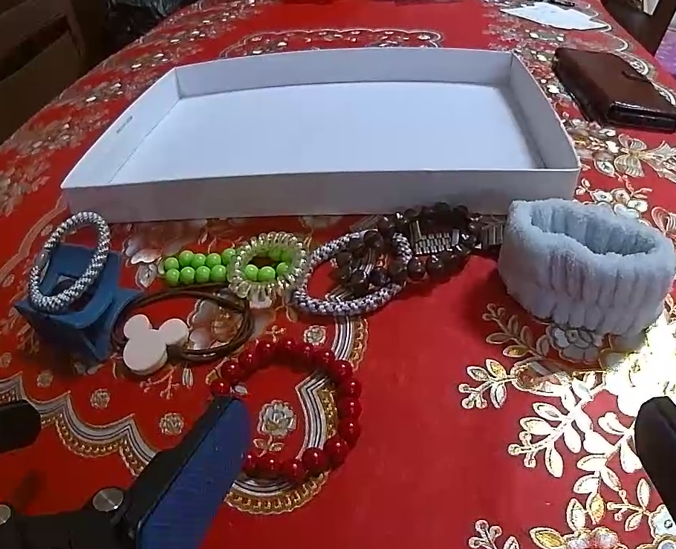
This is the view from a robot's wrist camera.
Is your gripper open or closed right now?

It is open.

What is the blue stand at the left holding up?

A grey and white patterned ring-shaped band is resting on the blue stand.

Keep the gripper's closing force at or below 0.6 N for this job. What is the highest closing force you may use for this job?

The highest closing force I may use is 0.6 N.

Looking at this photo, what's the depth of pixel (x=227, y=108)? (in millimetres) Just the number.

395

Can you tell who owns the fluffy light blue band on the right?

No, I can't tell who owns it from the photo.

